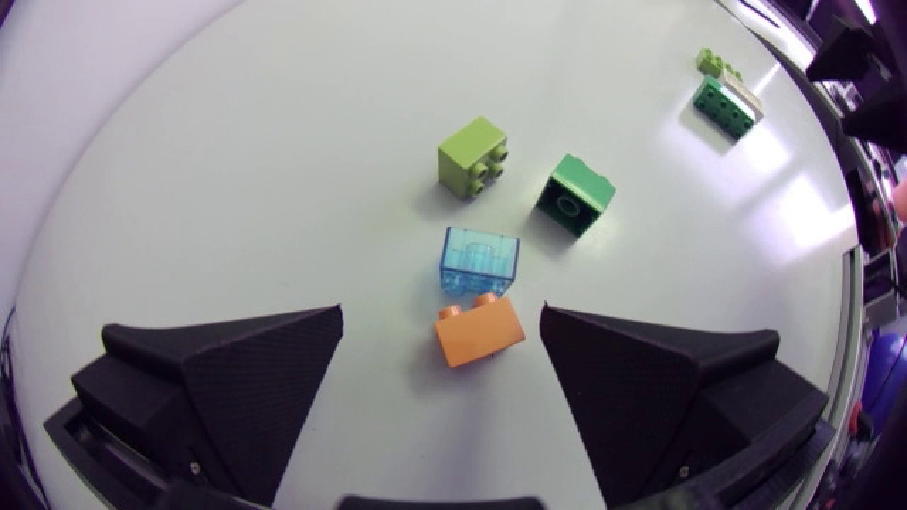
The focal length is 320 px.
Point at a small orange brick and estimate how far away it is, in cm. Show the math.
Position in the image: (479, 332)
Endpoints: (439, 341), (515, 313)
Size in the image = √((515 − 439)² + (341 − 313)²) = 81 px
Real size ≈ 3.1 cm
Depth = focal length × real size ÷ size in the image = 320 × 3.1 ÷ 81 = 12.2 cm
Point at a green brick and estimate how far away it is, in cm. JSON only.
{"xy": [577, 193], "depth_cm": 14.0}
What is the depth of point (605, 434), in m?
0.064
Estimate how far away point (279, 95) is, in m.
0.216
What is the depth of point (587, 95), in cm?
20.8
